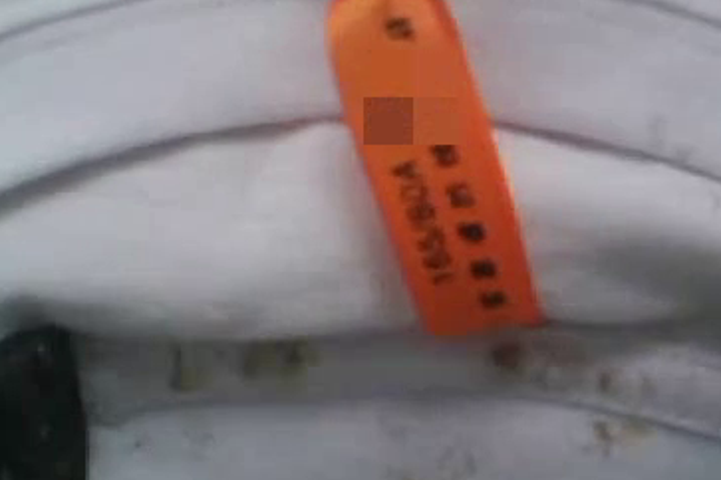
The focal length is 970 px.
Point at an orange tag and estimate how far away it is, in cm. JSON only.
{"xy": [416, 112], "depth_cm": 10.0}
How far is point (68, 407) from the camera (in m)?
0.115
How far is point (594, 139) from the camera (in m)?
0.110
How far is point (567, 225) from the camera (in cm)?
10.6
